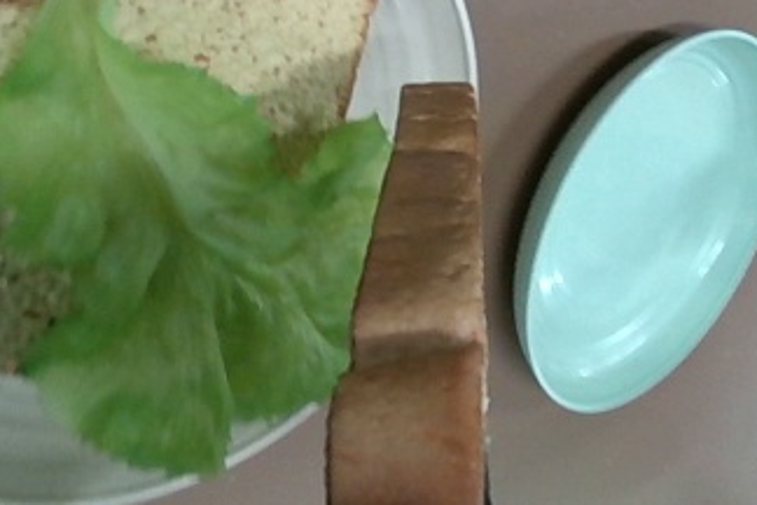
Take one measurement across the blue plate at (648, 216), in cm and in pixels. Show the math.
True span ≈ 19.8 cm
Edge pixels: (556, 399), (739, 33)
Span in the image = √((739 - 556)² + (399 - 33)²) = 409 px
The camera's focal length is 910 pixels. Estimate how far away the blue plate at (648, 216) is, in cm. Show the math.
Distance = focal length × true span / span in the image = 910 × 19.8 / 409 = 44.1 cm
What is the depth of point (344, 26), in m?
0.27
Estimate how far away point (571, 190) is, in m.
0.41
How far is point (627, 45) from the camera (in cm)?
41.6
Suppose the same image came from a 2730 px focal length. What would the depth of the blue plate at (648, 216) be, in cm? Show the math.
Distance = focal length × true span / span in the image = 2730 × 19.8 / 409 = 132.2 cm
